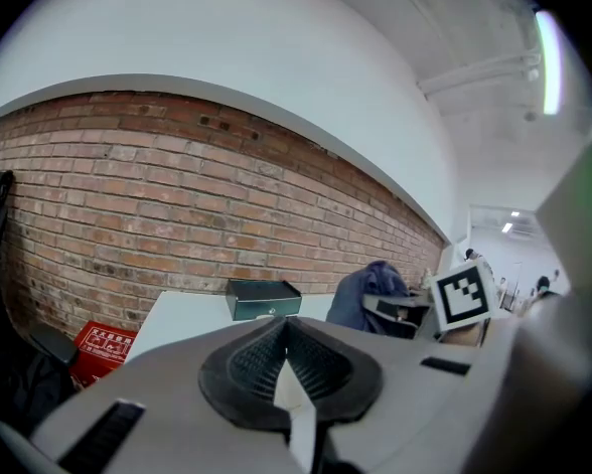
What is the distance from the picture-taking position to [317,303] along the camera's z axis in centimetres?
66.6

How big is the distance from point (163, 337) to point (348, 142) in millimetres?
862

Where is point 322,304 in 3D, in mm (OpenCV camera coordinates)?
(127, 313, 668)

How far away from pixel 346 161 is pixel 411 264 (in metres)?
1.240

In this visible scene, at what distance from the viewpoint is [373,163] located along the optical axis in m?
0.627

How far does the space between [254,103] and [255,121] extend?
112 mm

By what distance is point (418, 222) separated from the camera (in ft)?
4.164

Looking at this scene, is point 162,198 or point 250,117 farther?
point 250,117

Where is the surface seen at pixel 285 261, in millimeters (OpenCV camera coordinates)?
(-45, 103, 641)

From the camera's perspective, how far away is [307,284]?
2.347 feet

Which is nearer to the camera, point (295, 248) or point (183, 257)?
point (183, 257)

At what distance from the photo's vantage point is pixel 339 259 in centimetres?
79.5

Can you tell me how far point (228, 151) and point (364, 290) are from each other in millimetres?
587

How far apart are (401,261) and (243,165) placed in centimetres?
136.9

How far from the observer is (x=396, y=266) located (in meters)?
1.138

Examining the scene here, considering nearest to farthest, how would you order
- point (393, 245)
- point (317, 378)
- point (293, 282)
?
point (317, 378) < point (293, 282) < point (393, 245)

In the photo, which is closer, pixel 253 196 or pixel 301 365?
pixel 301 365

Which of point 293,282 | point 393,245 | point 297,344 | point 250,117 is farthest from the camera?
point 393,245

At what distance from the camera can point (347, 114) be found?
1.716 feet

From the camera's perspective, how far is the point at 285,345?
0.098m

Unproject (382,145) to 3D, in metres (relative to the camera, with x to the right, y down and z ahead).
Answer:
(0.432, -0.456, 0.646)

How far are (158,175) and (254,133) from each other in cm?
37.8

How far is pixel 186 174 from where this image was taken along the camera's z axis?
425 mm
